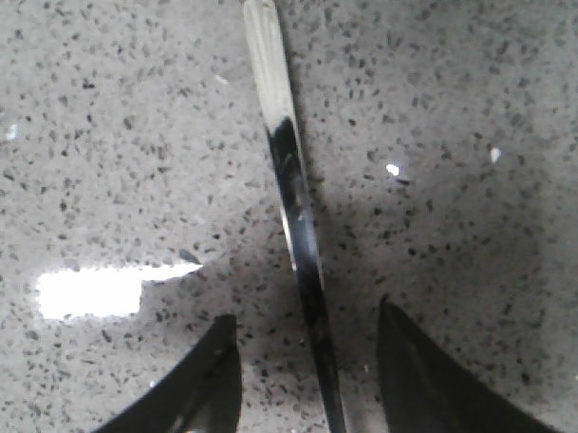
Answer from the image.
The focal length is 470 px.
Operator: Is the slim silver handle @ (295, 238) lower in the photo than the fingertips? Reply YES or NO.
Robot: NO.
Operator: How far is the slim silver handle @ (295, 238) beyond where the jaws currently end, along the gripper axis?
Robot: Approx. 2.0cm.
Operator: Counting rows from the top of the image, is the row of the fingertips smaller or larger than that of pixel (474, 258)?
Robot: Larger.
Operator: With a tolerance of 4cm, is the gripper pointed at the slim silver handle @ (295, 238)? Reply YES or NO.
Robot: YES
